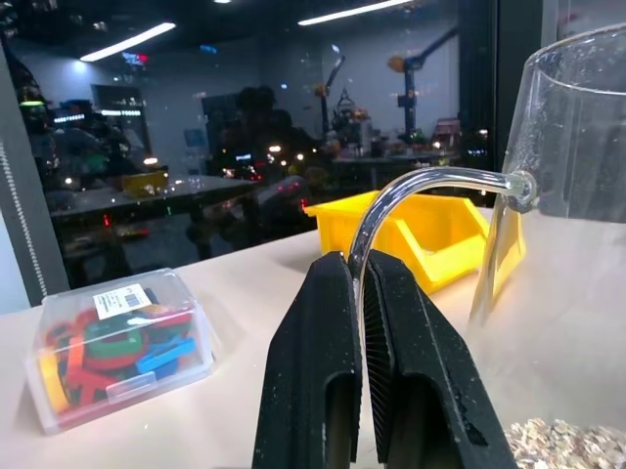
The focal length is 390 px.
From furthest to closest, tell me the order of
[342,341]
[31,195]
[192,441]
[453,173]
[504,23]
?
[504,23] > [31,195] > [192,441] > [453,173] > [342,341]

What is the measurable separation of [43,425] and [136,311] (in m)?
0.080

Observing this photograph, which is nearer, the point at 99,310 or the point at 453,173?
the point at 453,173

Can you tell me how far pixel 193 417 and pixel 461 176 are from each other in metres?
0.210

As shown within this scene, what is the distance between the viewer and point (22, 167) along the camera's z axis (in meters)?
0.559

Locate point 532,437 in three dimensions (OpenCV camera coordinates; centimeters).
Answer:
(7.5, 6.9, 13.1)

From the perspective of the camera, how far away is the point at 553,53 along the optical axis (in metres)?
0.115

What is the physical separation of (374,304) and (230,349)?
24.7cm

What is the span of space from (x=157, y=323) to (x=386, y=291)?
219 millimetres

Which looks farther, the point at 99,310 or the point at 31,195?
the point at 31,195

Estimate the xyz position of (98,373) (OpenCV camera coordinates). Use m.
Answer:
(-0.130, 0.082, 0.230)

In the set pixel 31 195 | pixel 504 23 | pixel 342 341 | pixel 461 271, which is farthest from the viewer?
pixel 504 23

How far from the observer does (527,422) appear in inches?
5.27

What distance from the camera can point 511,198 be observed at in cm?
11.6

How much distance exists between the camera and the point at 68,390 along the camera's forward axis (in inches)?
8.76

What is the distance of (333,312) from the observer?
69 mm

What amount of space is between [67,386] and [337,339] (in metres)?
0.227

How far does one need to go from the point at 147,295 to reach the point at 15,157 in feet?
1.448

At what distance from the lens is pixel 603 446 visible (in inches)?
5.13

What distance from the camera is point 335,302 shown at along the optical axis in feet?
0.235

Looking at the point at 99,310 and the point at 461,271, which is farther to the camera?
the point at 461,271

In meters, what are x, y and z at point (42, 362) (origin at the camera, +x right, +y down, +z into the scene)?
(-0.158, 0.073, 0.222)

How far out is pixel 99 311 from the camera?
0.870ft
